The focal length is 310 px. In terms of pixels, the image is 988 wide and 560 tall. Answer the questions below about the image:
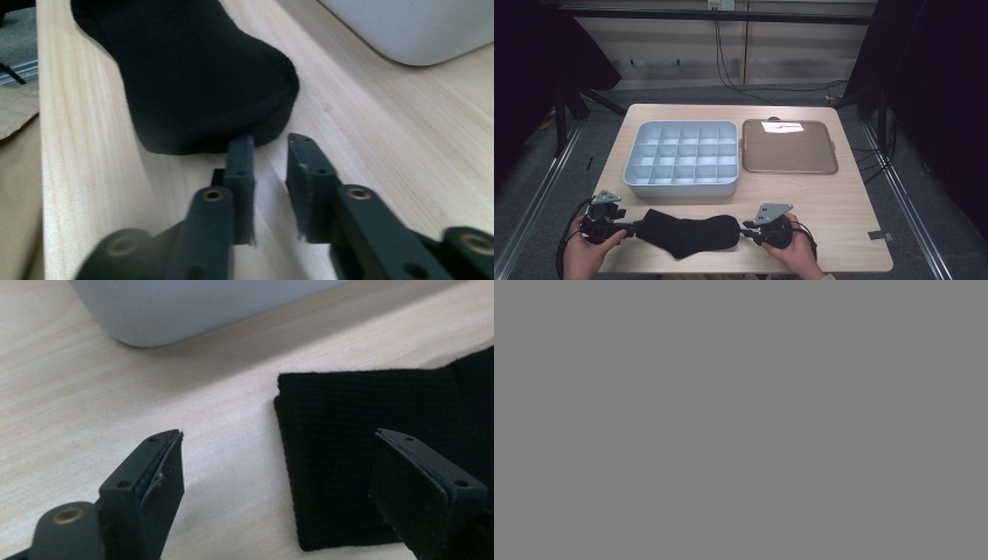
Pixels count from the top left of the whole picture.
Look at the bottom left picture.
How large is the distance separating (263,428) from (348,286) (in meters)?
0.107

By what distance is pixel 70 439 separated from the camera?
0.135 meters

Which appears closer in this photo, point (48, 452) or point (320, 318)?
point (48, 452)

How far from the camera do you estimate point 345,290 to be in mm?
184

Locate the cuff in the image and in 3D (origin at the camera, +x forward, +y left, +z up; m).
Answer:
(343,452), at (0.144, -0.045, -0.015)

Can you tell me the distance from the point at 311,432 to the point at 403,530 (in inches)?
2.66

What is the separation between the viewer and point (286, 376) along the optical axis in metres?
0.152

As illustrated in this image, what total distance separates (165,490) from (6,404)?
0.342 feet

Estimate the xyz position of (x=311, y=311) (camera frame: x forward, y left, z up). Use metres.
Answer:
(0.176, -0.037, 0.062)

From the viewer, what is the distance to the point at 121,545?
6.7cm

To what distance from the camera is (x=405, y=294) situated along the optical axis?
0.621 ft

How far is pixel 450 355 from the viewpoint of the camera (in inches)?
6.95

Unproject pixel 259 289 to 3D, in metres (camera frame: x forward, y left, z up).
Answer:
(0.146, -0.006, 0.061)

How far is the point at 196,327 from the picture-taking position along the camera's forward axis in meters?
0.149

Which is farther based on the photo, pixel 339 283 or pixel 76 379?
pixel 339 283

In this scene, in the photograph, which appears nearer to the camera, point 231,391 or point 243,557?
point 243,557

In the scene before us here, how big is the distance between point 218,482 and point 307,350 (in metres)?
0.084

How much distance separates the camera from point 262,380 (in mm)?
156
